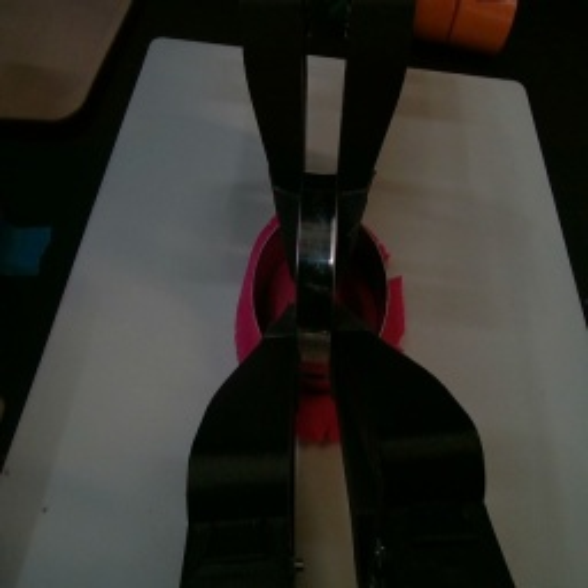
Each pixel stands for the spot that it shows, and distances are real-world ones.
How far apart, point to point, are point column 31, row 138 and point column 189, row 524? Round it. Answer: About 7 in
Estimate depth: point column 272, row 527. Round it. Answer: About 3 in
i need the depth for point column 184, row 435
Round it. Answer: About 6 in
For this photo, is point column 189, row 524 or point column 31, row 138 closer to the camera? Answer: Point column 189, row 524
Is point column 240, row 543 set back farther from the camera than point column 134, row 361? Answer: Nope
Work out how far point column 430, row 511 is from the camera's viewpoint. Round it. Answer: About 3 in
Say how far point column 430, row 511 is from point column 134, row 361. Round it. Answer: About 5 in
Point column 184, row 435 from point column 272, row 527, distance? Round it. Answer: About 3 in
